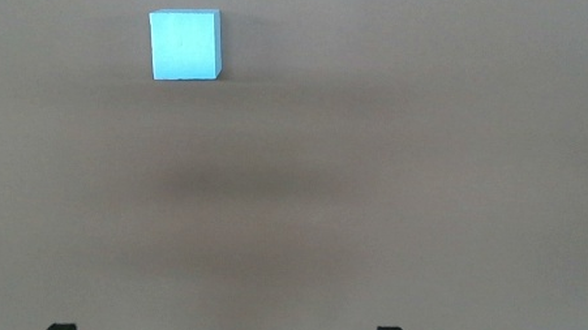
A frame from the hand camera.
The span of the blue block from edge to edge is 2.5 inches.
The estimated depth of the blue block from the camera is 18.5 inches.
